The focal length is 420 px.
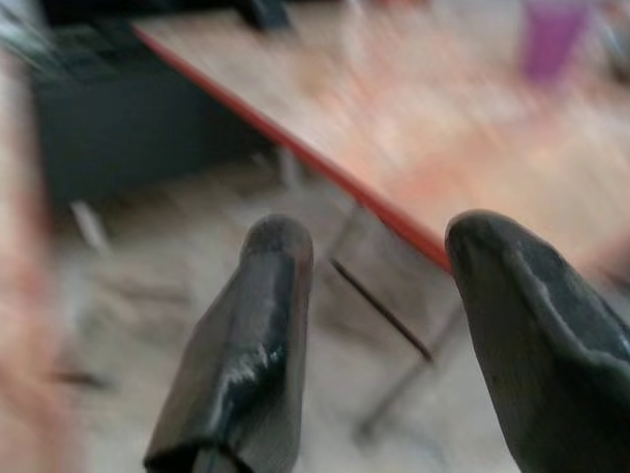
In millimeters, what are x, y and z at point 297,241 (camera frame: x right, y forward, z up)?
(-4, 83, -1)

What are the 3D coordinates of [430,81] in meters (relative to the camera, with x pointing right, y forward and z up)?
(0.174, 0.625, 0.235)

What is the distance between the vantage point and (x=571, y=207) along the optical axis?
344mm

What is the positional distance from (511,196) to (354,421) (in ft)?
2.571

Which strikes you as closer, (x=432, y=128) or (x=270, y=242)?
(x=270, y=242)

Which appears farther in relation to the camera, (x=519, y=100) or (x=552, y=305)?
(x=519, y=100)

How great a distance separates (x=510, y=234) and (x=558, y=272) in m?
0.012

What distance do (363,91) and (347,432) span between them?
2.468 ft

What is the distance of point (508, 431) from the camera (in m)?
0.077

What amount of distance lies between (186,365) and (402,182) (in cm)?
33.5

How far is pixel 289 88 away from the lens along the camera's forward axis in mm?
603

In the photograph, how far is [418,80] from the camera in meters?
0.631

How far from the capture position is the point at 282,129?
47.1cm

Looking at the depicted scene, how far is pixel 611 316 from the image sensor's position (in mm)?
65

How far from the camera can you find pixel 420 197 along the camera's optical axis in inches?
13.89

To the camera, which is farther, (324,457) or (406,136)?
(324,457)

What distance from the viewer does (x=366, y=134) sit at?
46.6 centimetres
